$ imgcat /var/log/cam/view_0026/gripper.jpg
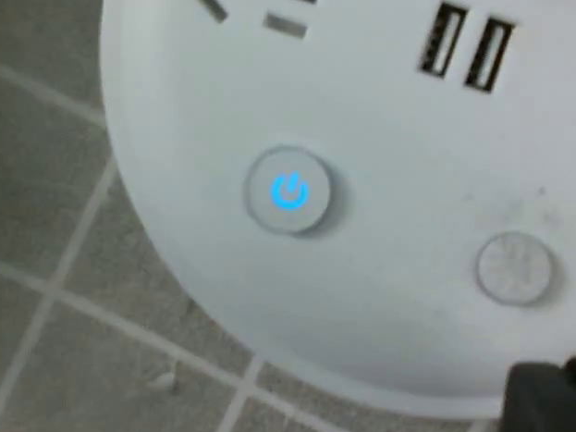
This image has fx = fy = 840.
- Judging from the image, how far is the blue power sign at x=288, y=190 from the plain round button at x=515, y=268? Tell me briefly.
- roughly 4.2 centimeters
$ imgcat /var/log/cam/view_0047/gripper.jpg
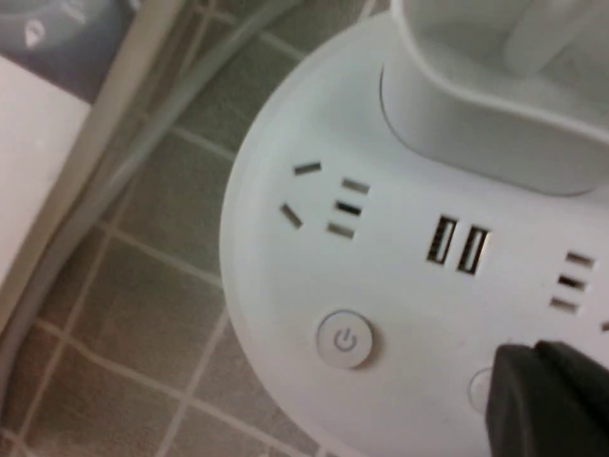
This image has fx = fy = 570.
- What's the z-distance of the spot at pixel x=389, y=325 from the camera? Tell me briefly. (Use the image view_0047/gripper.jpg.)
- 15.6 centimeters.
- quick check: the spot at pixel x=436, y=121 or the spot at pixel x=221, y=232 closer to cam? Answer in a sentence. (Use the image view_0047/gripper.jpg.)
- The nearer one is the spot at pixel x=436, y=121.
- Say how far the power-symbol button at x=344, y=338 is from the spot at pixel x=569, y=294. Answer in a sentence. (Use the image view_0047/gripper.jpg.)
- The distance is about 6.2 centimeters.
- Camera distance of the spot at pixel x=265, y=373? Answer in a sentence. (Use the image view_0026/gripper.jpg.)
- That's 18.5 centimeters.
